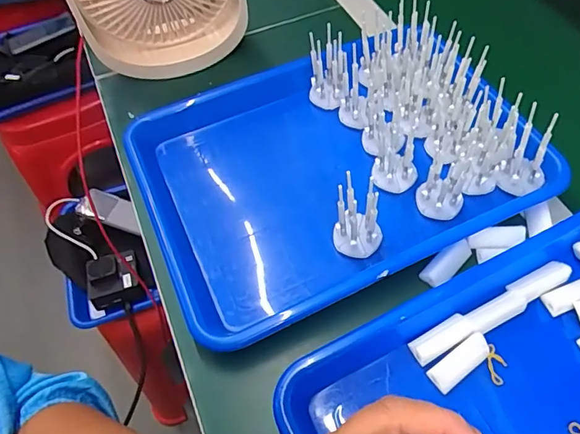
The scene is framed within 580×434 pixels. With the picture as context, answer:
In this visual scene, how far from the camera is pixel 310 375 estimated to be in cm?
31.4

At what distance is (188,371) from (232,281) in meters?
0.074

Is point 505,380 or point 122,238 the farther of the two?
point 122,238

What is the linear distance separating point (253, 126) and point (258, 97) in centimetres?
3.0

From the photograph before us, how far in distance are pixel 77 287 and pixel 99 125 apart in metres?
0.332

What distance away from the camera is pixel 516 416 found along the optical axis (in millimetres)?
303

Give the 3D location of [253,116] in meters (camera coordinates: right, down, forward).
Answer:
(-0.036, -0.102, 0.485)

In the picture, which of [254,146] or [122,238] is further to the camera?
[122,238]

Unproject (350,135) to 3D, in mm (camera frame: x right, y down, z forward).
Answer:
(60, -79, 454)

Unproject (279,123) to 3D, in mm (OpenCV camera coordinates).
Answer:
(-10, -97, 492)

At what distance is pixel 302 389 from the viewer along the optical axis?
1.034 feet

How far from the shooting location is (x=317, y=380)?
1.045 feet

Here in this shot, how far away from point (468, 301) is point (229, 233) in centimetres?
20.2

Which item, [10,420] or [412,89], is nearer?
[10,420]

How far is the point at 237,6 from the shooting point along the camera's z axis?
1.673ft

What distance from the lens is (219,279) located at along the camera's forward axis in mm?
385

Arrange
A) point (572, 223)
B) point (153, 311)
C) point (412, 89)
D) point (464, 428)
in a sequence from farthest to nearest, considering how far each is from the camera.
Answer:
point (153, 311) → point (412, 89) → point (572, 223) → point (464, 428)

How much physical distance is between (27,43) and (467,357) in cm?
96.6

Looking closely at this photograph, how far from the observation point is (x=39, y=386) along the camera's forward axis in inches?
13.64

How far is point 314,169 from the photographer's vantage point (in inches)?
17.39

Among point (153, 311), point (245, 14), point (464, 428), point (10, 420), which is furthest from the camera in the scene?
point (153, 311)

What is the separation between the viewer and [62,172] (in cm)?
103.9

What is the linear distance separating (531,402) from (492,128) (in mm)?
218
